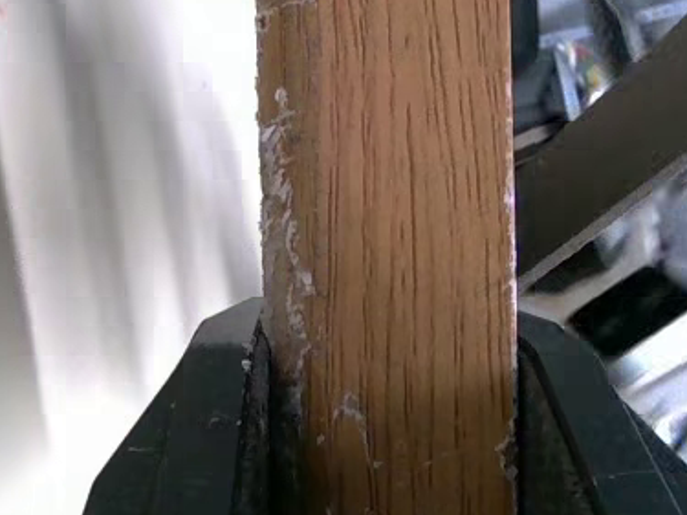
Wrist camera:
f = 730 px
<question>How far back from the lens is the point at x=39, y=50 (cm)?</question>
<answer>The depth is 20.2 cm.</answer>
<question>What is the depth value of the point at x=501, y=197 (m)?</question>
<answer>It's roughly 0.076 m from the lens.</answer>
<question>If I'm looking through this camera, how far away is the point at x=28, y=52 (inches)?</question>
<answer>I'd estimate 7.7 in.</answer>
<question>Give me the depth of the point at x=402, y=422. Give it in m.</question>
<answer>Close to 0.073 m.</answer>
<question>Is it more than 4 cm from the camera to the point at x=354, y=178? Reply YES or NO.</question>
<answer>YES</answer>
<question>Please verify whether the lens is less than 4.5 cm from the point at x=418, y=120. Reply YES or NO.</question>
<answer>NO</answer>
